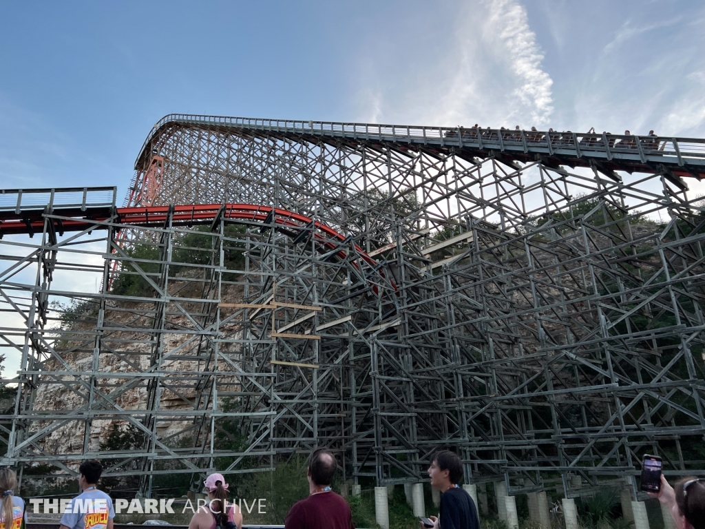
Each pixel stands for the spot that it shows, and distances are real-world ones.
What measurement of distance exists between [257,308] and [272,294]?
62cm

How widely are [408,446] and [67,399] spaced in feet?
54.4

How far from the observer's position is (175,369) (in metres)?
23.0

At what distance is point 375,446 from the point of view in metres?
15.1

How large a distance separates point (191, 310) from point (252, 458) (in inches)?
428

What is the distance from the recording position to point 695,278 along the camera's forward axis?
10.8m

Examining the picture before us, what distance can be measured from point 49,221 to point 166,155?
21155 millimetres

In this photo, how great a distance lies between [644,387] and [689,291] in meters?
3.91

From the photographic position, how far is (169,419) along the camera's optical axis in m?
21.6

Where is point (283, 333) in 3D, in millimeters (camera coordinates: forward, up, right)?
(16062, -2079, -2100)

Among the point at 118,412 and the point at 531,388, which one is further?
the point at 531,388

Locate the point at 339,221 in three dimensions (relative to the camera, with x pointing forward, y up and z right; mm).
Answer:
(22016, 1790, -558)

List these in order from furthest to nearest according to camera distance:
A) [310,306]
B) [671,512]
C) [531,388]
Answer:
1. [531,388]
2. [310,306]
3. [671,512]

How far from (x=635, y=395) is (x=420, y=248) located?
9.37 meters

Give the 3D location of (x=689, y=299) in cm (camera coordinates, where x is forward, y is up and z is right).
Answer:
(1717, -113, 1093)

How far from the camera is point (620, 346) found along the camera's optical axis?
51.9ft

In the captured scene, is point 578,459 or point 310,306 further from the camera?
point 310,306

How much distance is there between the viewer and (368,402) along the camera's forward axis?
61.2ft

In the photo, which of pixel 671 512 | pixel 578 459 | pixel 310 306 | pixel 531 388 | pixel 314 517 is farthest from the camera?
pixel 531 388

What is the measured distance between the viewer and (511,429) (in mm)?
16375

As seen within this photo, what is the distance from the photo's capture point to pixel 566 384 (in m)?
19.6

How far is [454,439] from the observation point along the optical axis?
48.3 ft
